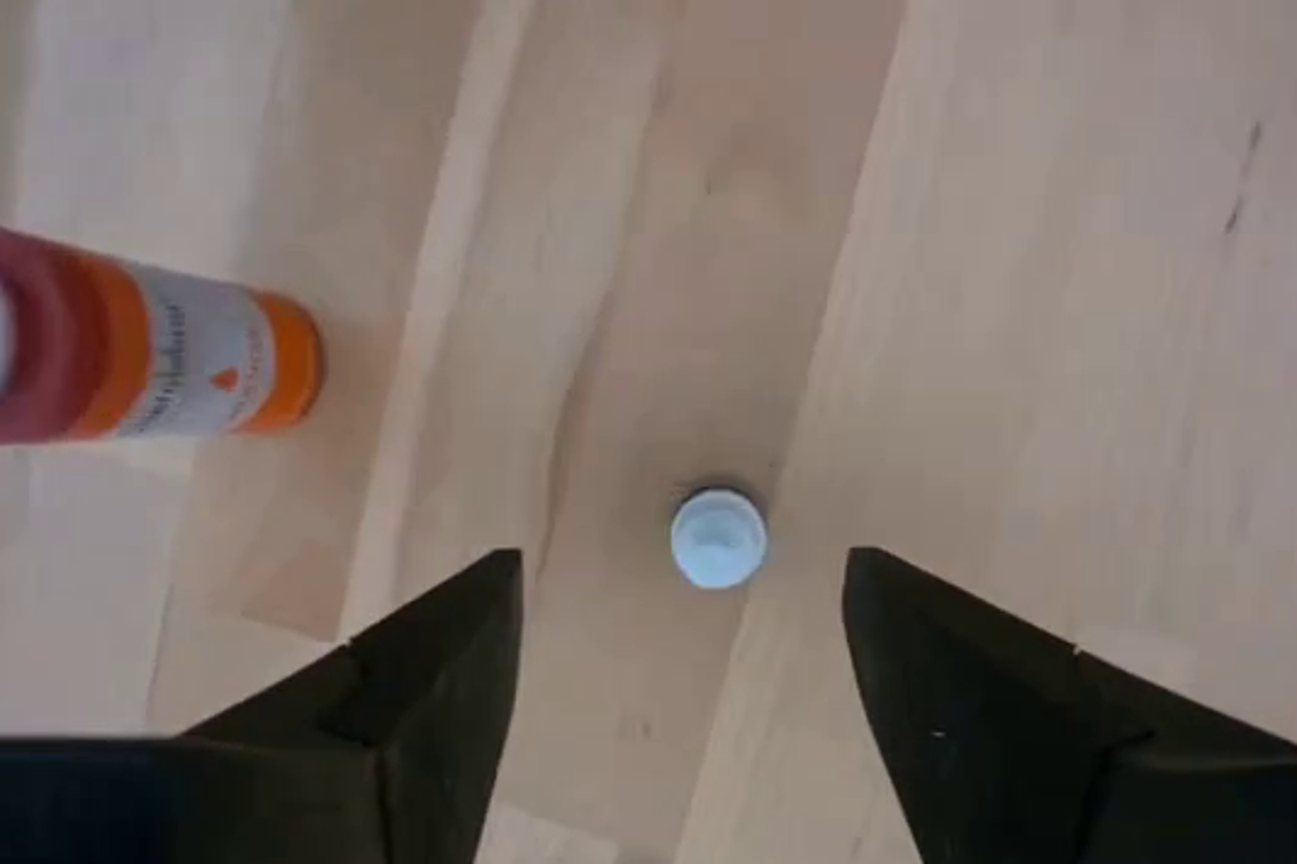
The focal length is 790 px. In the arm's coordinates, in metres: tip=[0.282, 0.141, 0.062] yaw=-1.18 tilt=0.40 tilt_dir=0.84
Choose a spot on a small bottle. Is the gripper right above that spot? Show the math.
Small bottle: at (721, 536)
Spot straight below the gripper: (715, 541)
Offset right in the picture ≈ 0.002 m
Offset up in the picture ≈ 0.001 m
Picture right, in the arm's axes = (cos(yaw), sin(yaw)) = (cos(-1.18), sin(-1.18)) = (0.381, -0.925)
Picture up, in the arm's axes = (-sin(yaw), cos(yaw)) = (0.925, 0.381)
Move = offset right × picture right + offset up × picture up = 0.002 × (0.381, -0.925) + 0.001 × (0.925, 0.381) = (0.002, -0.001) m
Goal = tip + move = (0.282, 0.141) + (0.002, -0.001) = (0.284, 0.140) m
Length of the move = √(0.002² + (-0.001)²) = 0.002 m
Lined up (within 0.02 m)? 0.002 < 0.02, so yes
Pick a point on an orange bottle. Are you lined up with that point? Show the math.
Orange bottle: at (103, 354)
Spot straight below the gripper: (715, 541)
Offset right in the picture ≈ -0.102 m
Offset up in the picture ≈ 0.036 m
Picture right, in the arm's axes = (cos(yaw), sin(yaw)) = (cos(-1.18), sin(-1.18)) = (0.381, -0.925)
Picture up, in the arm's axes = (-sin(yaw), cos(yaw)) = (0.925, 0.381)
Move = offset right × picture right + offset up × picture up = -0.102 × (0.381, -0.925) + 0.036 × (0.925, 0.381) = (-0.006, 0.108) m
Goal = tip + move = (0.282, 0.141) + (-0.006, 0.108) = (0.276, 0.249) m
Length of the move = √((-0.006)² + 0.108²) = 0.108 m
Lined up (within 0.02 m)? 0.108 ≥ 0.02, so no
